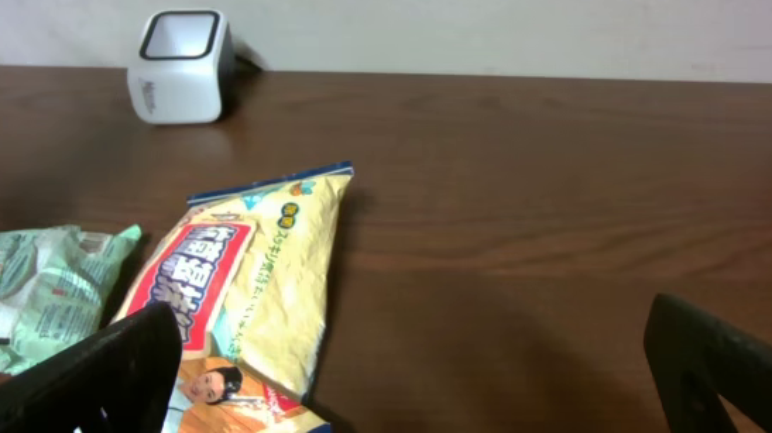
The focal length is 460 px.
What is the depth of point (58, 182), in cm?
38.5
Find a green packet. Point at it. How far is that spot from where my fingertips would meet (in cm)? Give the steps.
Where the fingertips would meet: at (404, 345), depth ~ 9.5 cm
Green packet: at (34, 315), depth ~ 22.7 cm
Ahead = object depth - fingertip depth = 22.7 - 9.5 = 13.2 cm
Right of the fingertips ~ -18.5 cm
Down from the fingertips ~ 3.4 cm
Total distance = sqrt(ahead**2 + right**2 + down**2) = sqrt(13.2**2 + (-18.5)**2 + 3.4**2) = 23.0 cm
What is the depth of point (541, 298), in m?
0.289
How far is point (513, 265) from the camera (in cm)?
31.2
